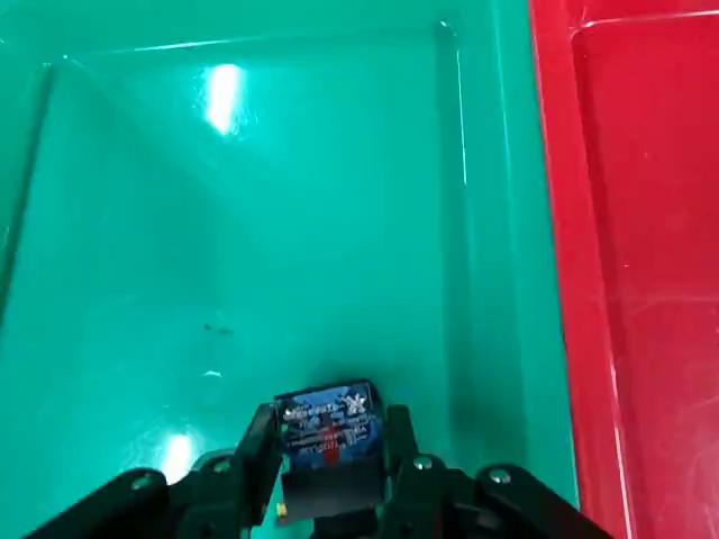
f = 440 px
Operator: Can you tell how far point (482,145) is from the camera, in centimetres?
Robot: around 17.8 centimetres
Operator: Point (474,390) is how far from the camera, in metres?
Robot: around 0.164 metres
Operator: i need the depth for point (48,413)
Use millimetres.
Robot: around 187 millimetres
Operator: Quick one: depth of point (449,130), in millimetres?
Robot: around 195 millimetres
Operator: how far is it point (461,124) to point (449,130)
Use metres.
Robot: around 0.006 metres
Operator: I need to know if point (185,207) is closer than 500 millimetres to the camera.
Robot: yes
